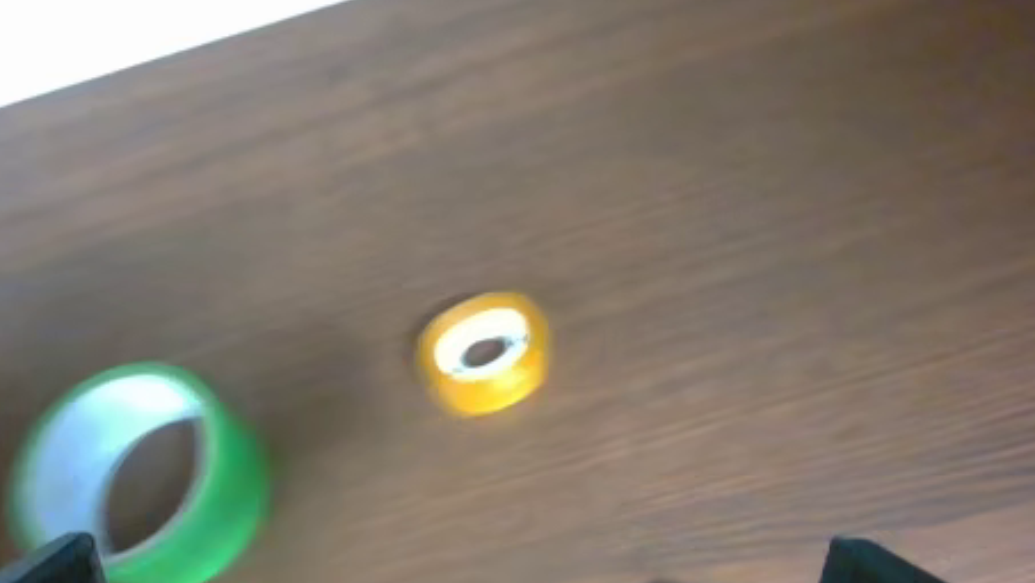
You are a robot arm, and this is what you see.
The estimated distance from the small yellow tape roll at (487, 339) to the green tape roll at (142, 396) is 162 mm.
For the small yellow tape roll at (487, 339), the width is 62 mm.
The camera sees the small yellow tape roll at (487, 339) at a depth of 360 mm.
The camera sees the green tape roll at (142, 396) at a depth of 338 mm.
